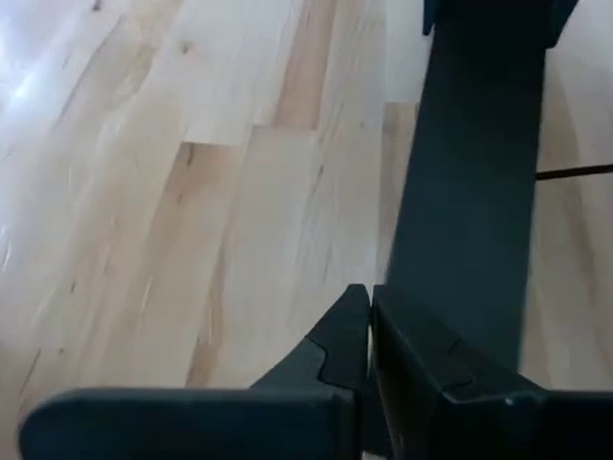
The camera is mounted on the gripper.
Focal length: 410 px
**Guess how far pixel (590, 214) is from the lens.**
About 24.8 centimetres from the camera.

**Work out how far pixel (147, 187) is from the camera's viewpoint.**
I'd say 26.4 centimetres.

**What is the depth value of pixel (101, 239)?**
Depth: 24.6 centimetres.

